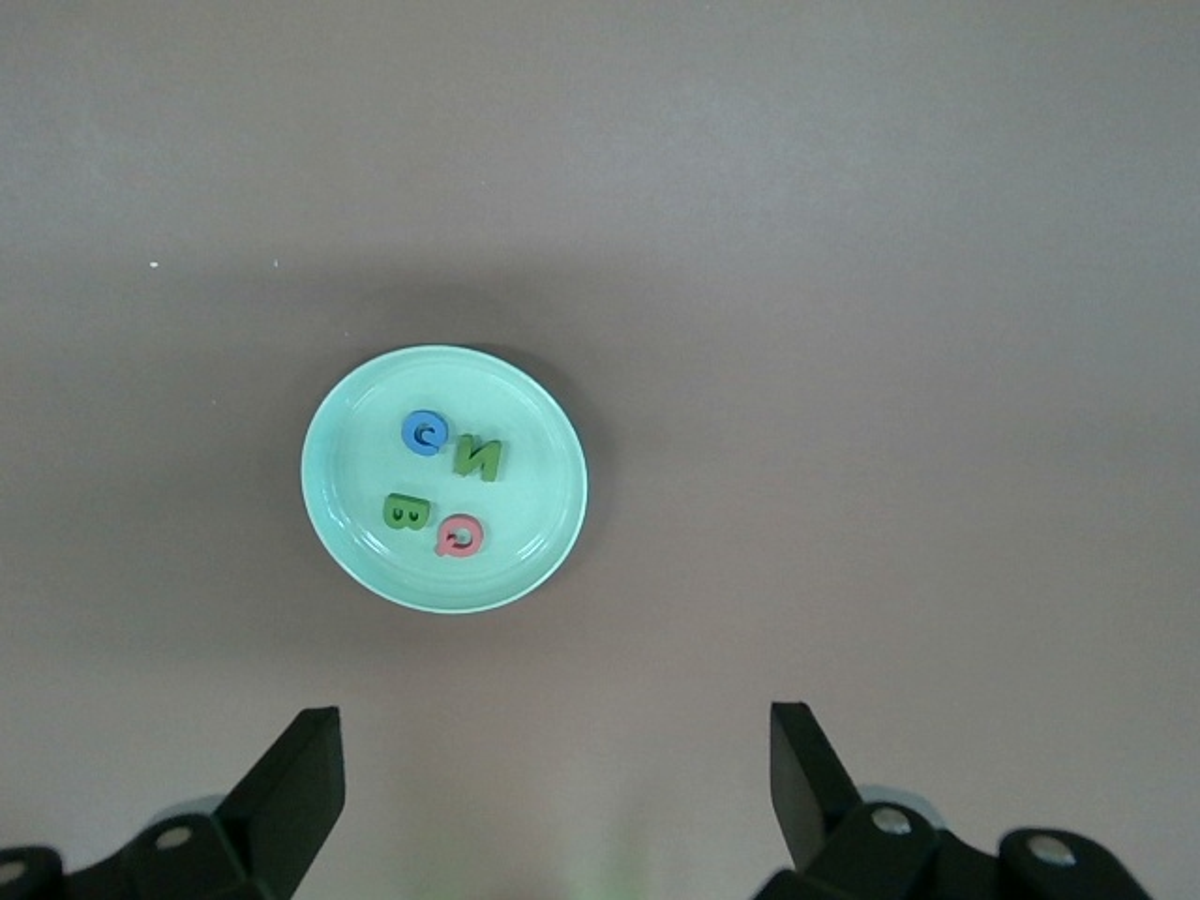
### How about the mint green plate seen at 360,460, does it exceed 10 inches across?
no

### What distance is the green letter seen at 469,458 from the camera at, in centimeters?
around 51.7 centimeters

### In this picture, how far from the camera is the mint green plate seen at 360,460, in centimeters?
around 51.9 centimeters

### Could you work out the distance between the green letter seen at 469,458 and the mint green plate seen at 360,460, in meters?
around 0.078 meters

